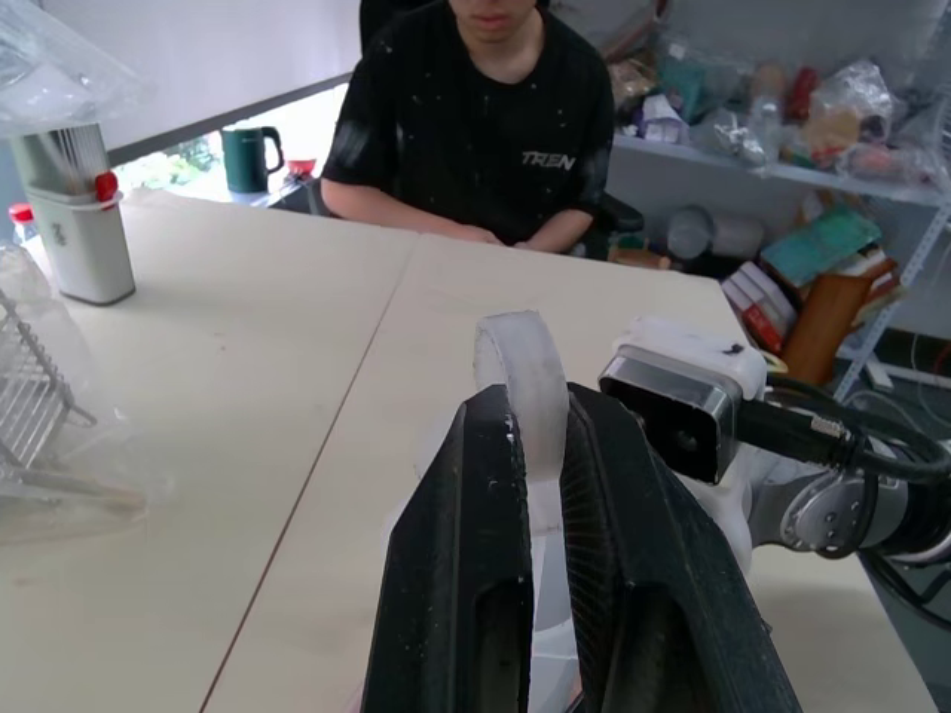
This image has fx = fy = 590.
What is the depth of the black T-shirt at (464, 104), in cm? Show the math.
Real span ≈ 41.8 cm
Edges: (359, 66), (607, 156)
Apparent span = √((607 - 359)² + (156 - 66)²) = 264 px
Depth = focal length · real span / apparent span = 590 · 41.8 / 264 = 93.4 cm
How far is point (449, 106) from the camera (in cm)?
88.6
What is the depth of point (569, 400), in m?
0.09
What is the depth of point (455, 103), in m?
0.88
